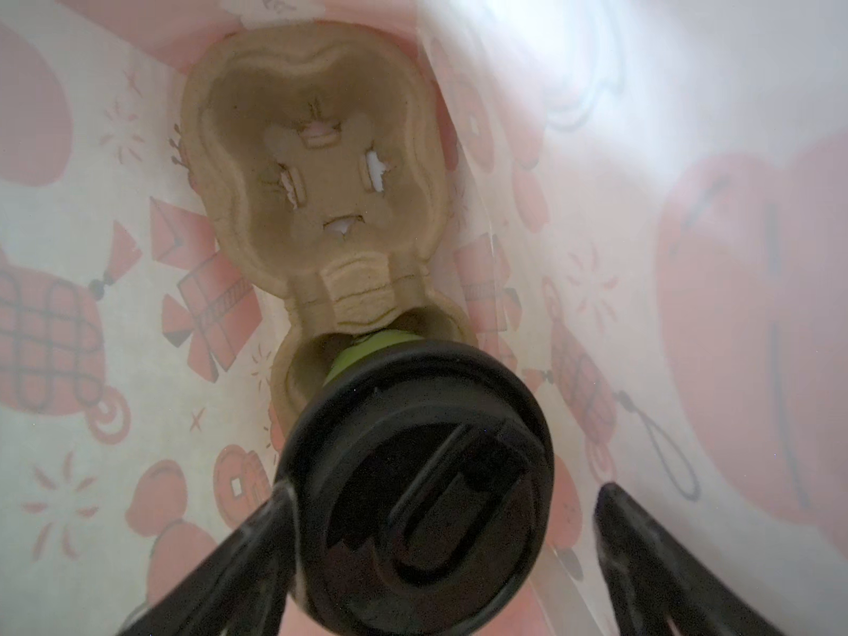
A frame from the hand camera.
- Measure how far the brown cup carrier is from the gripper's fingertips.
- 16.2 centimetres.
